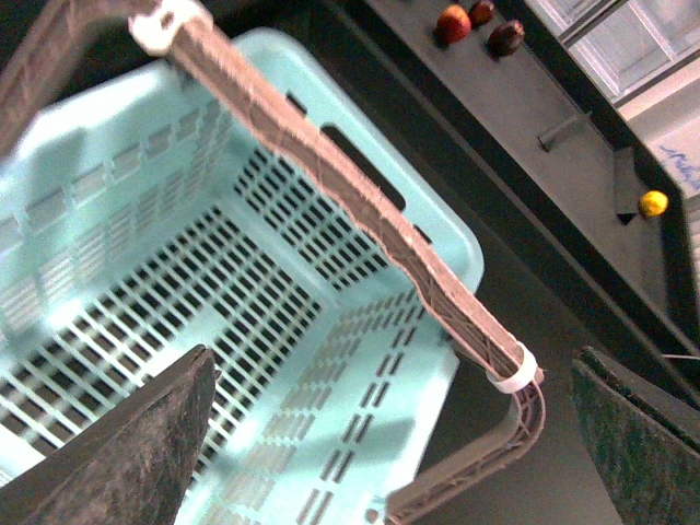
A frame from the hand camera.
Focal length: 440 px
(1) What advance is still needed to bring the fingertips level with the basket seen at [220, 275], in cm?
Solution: About 31.7 cm.
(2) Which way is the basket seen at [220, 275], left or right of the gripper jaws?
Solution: Left.
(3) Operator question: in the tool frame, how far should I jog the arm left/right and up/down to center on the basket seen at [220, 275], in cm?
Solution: 14.5 cm left / 16.7 cm down.
